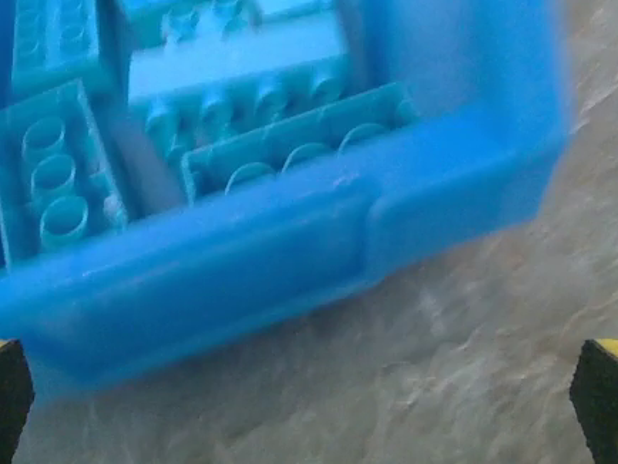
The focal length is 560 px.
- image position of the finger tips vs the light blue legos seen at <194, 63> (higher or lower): Lower
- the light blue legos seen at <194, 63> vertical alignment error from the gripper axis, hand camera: Up 26 mm
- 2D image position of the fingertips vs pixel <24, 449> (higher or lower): Higher
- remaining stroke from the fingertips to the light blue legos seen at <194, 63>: 91 mm
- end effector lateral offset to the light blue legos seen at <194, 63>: Left 31 mm
